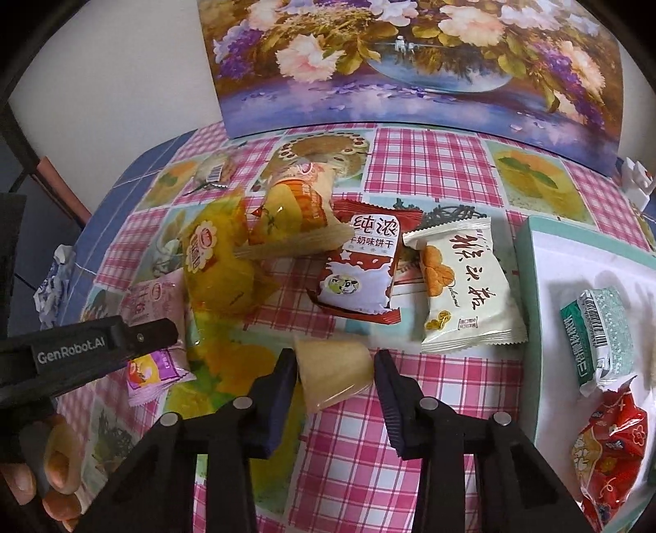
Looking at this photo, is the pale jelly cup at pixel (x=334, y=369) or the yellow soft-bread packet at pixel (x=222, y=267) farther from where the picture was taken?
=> the yellow soft-bread packet
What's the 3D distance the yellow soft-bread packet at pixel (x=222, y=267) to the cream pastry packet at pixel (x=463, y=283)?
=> about 5.6 inches
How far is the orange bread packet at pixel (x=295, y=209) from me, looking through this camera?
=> about 5.3 inches
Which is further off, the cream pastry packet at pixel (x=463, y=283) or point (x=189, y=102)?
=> point (x=189, y=102)
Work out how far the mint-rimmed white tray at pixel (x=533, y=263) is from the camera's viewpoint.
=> about 4.4 inches
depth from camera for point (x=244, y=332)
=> about 6.5 inches
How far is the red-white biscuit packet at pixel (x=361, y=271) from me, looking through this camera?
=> about 5.5 inches
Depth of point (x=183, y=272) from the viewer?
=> about 6.9 inches
